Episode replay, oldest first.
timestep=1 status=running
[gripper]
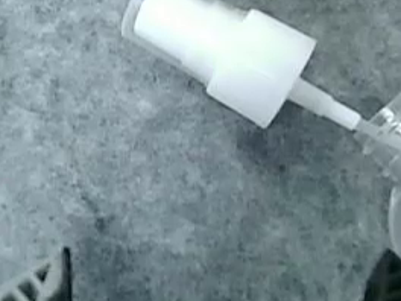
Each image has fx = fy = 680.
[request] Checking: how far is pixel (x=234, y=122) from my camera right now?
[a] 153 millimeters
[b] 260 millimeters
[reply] a
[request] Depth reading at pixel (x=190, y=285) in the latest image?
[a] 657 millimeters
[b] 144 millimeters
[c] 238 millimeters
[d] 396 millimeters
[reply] b
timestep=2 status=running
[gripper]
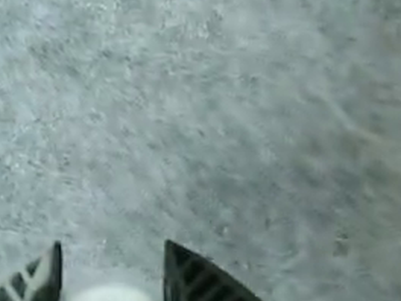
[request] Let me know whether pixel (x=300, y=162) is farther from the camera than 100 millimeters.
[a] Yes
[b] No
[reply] a
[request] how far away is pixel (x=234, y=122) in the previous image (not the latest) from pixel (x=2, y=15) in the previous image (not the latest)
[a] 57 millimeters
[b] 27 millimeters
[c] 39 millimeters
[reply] a
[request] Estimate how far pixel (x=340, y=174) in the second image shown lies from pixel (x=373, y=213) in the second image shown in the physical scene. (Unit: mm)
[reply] 15 millimeters.
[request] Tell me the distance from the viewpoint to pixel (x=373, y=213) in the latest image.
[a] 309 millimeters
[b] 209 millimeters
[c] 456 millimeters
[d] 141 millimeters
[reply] b
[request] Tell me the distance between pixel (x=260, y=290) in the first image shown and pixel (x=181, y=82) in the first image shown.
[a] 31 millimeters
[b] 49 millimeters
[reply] b
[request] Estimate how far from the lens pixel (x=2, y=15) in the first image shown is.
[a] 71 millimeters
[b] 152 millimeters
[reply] b
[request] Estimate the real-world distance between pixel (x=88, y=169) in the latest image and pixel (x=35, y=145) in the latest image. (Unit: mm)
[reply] 17 millimeters.
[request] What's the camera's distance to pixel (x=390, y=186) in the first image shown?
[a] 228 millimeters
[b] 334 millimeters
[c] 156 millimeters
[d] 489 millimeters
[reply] c
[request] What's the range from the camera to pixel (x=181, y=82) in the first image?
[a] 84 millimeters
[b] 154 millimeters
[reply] b
